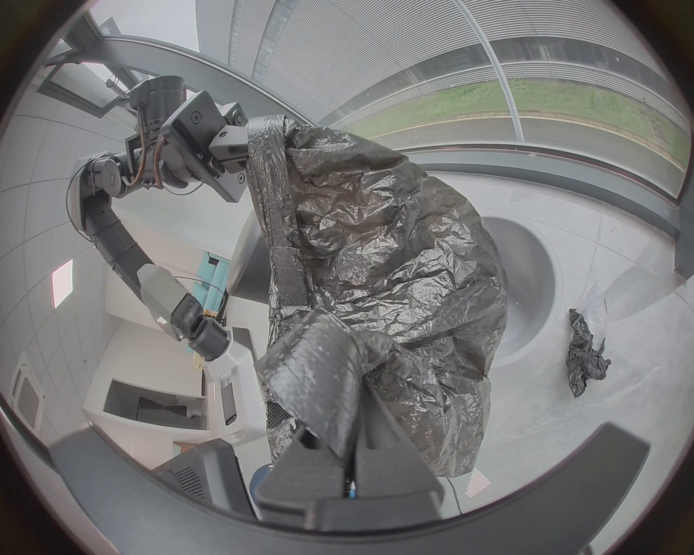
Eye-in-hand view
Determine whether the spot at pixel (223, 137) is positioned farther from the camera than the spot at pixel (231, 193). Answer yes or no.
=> no
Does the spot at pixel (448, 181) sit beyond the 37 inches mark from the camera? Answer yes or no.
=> no
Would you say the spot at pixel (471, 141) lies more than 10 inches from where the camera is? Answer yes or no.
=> yes
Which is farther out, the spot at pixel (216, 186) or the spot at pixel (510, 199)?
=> The farther one is the spot at pixel (510, 199).
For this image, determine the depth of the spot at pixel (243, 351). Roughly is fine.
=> About 15 inches from the camera.
